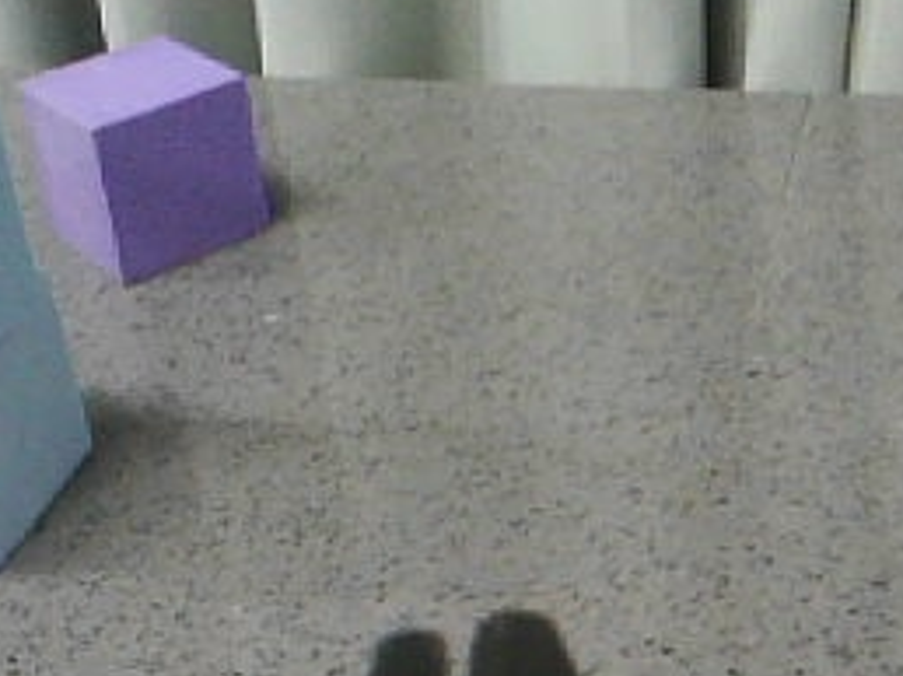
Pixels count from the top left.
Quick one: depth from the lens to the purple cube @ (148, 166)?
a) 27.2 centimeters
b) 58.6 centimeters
b
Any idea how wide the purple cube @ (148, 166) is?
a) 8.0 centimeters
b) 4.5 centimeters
a
